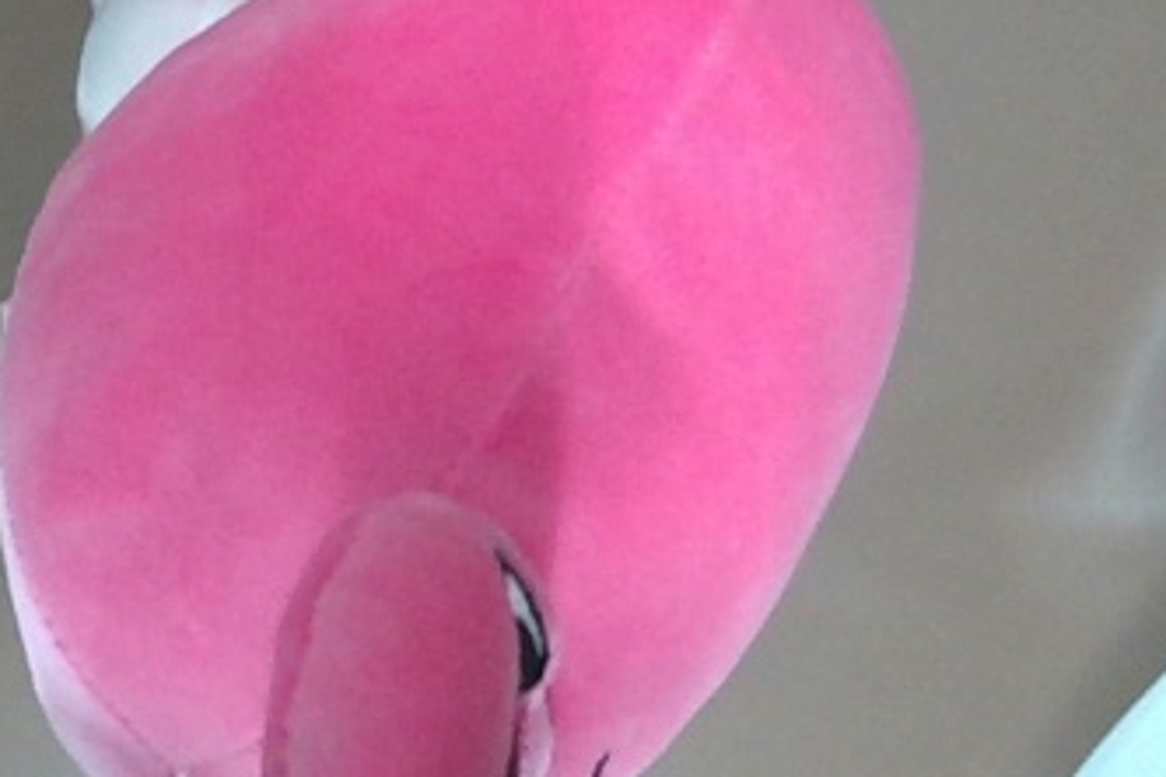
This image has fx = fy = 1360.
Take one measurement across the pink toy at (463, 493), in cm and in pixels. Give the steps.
Real size ≈ 12.8 cm
Opposite edges: (37, 226), (734, 663)
Apparent size = √((734 − 37)² + (663 − 226)²) = 823 px
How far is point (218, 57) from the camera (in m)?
0.214
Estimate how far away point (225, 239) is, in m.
0.190
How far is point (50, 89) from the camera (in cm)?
57.1
